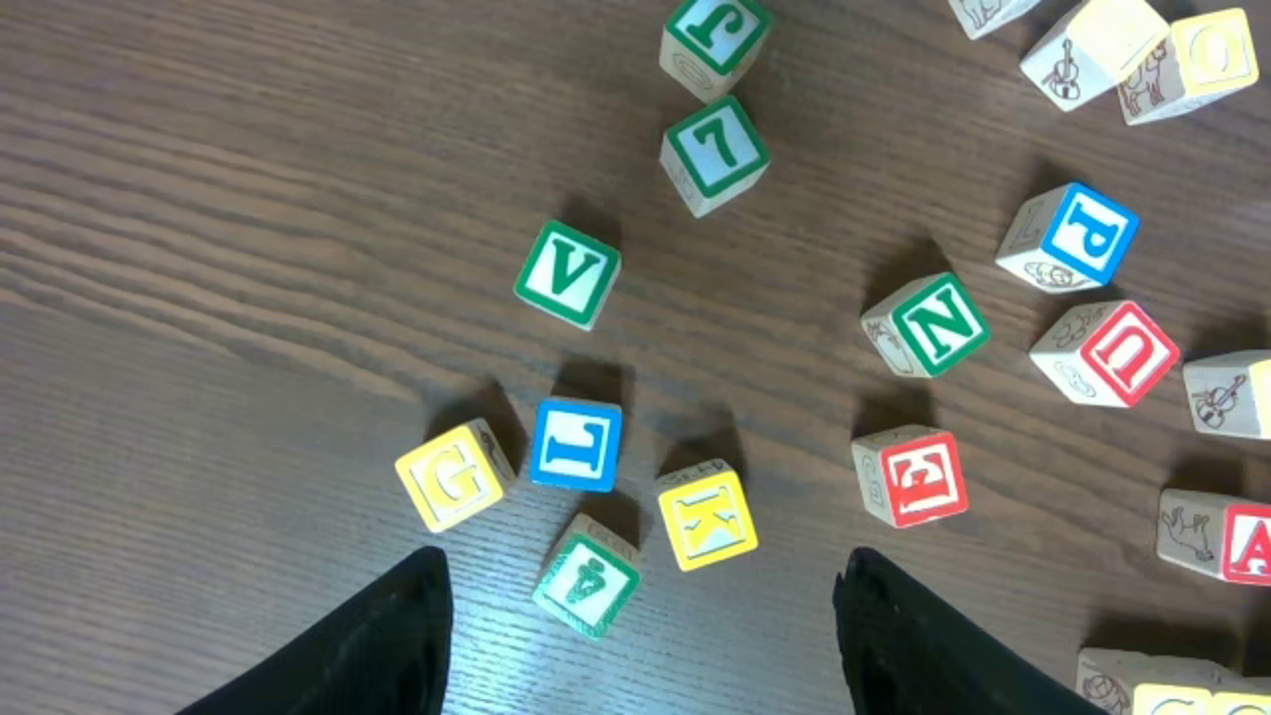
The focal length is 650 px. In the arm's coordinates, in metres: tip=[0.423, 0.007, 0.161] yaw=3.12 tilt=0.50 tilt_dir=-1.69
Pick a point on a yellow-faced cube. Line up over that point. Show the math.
Yellow-faced cube: pixel (457, 473)
Where the gripper would land: (615, 467)
Error right in the image ≈ -0.057 m
Error up in the image ≈ -0.003 m
Image right, in the arm's axes = (cos(yaw), sin(yaw)) = (cos(3.12), sin(3.12)) = (-1.000, 0.022)
Image up, in the arm's axes = (-sin(yaw), cos(yaw)) = (-0.022, -1.000)
Move = error right × image right + error up × image up = -0.057 × (-1.000, 0.022) + (-0.003) × (-0.022, -1.000) = (0.057, 0.002) m
Target = tip + move = (0.423, 0.007) + (0.057, 0.002) = (0.480, 0.009) m
Length of the move = √(0.057² + 0.002²) = 0.057 m
Lined up to begin with (within 0.02 m)? 0.057 ≥ 0.02, so no
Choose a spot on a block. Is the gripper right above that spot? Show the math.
Block: pixel (717, 161)
Where the gripper would land: (615, 467)
Error right in the image ≈ 0.036 m
Error up in the image ≈ 0.112 m
Image right, in the arm's axes = (cos(yaw), sin(yaw)) = (cos(3.12), sin(3.12)) = (-1.000, 0.022)
Image up, in the arm's axes = (-sin(yaw), cos(yaw)) = (-0.022, -1.000)
Move = error right × image right + error up × image up = 0.036 × (-1.000, 0.022) + 0.112 × (-0.022, -1.000) = (-0.038, -0.111) m
Target = tip + move = (0.423, 0.007) + (-0.038, -0.111) = (0.385, -0.104) m
Length of the move = √((-0.038)² + (-0.111)²) = 0.117 m
Lined up (within 0.02 m)? 0.117 ≥ 0.02, so no
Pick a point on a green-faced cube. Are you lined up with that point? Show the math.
Green-faced cube: pixel (924, 326)
Where the gripper would land: (615, 467)
Error right in the image ≈ 0.113 m
Error up in the image ≈ 0.052 m
Image right, in the arm's axes = (cos(yaw), sin(yaw)) = (cos(3.12), sin(3.12)) = (-1.000, 0.022)
Image up, in the arm's axes = (-sin(yaw), cos(yaw)) = (-0.022, -1.000)
Move = error right × image right + error up × image up = 0.113 × (-1.000, 0.022) + 0.052 × (-0.022, -1.000) = (-0.114, -0.050) m
Target = tip + move = (0.423, 0.007) + (-0.114, -0.050) = (0.309, -0.043) m
Length of the move = √((-0.114)² + (-0.050)²) = 0.124 m
Lined up (within 0.02 m)? 0.124 ≥ 0.02, so no
